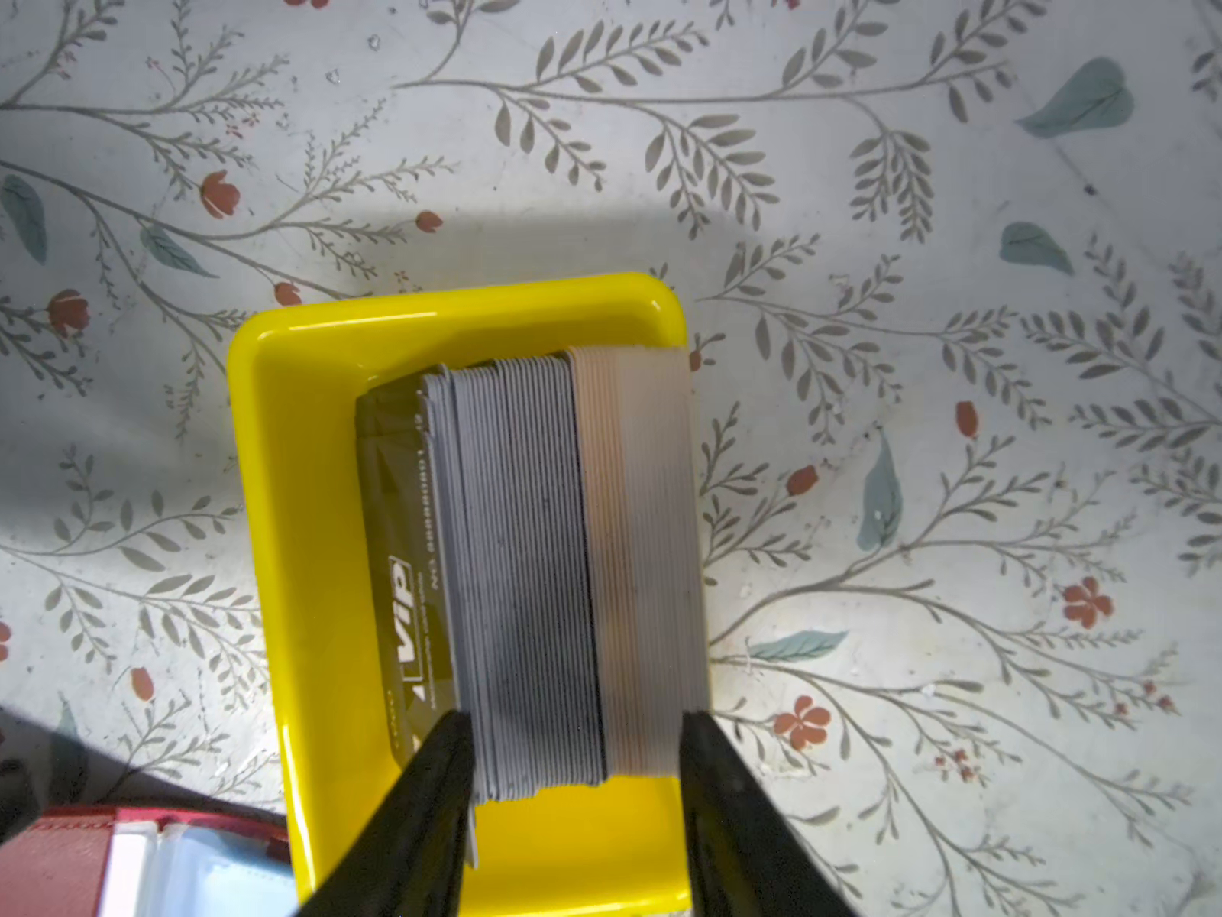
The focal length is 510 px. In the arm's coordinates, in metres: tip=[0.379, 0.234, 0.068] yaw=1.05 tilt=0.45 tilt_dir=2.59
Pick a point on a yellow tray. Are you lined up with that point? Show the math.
Yellow tray: pixel (302, 348)
Spot straight below the gripper: (586, 723)
Offset right in the image ~ -0.059 m
Offset up in the image ~ 0.069 m
Image right, in the arm's axes = (cos(yaw), sin(yaw)) = (cos(1.05), sin(1.05)) = (0.498, 0.867)
Image up, in the arm's axes = (-sin(yaw), cos(yaw)) = (-0.867, 0.498)
Move = offset right * image right + offset up * image up = -0.059 * (0.498, 0.867) + 0.069 * (-0.867, 0.498) = (-0.089, -0.017) m
Target = tip + move = (0.379, 0.234) + (-0.089, -0.017) = (0.290, 0.217) m
Length of the move = sqrt((-0.089)**2 + (-0.017)**2) = 0.091 m
Lined up (within 0.02 m)? 0.091 >= 0.02, so no
